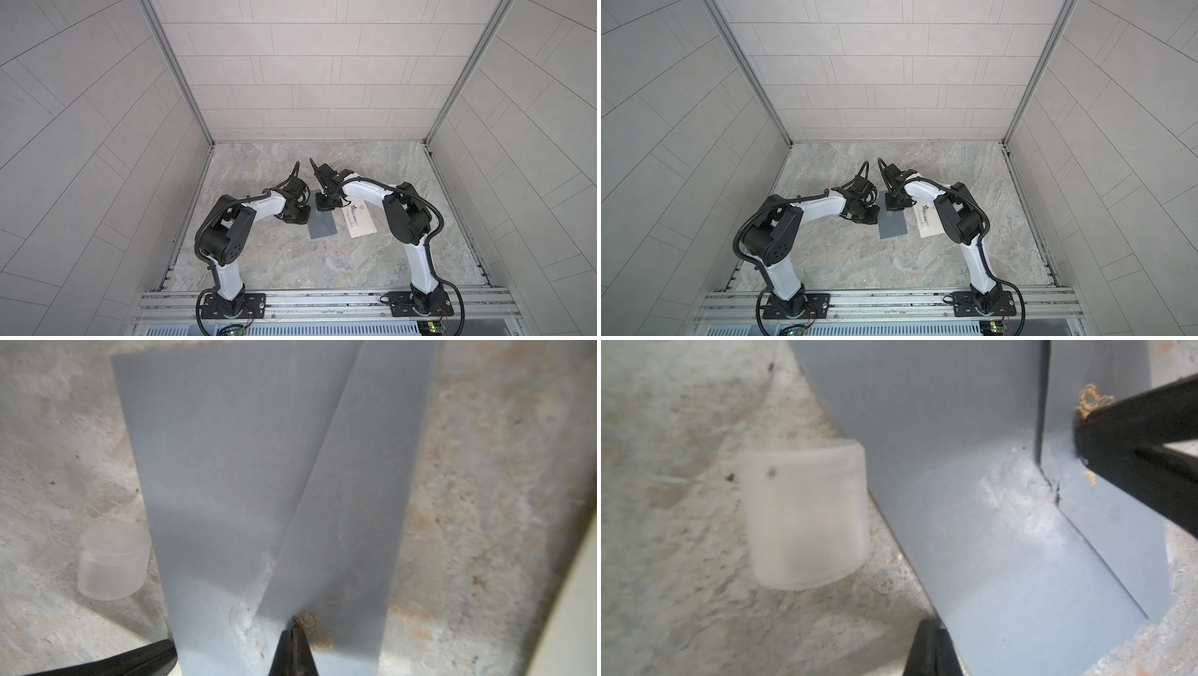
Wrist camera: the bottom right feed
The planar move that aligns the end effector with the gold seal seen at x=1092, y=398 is 6 cm to the right and 7 cm up.
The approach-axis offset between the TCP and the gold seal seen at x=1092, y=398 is 3 cm.
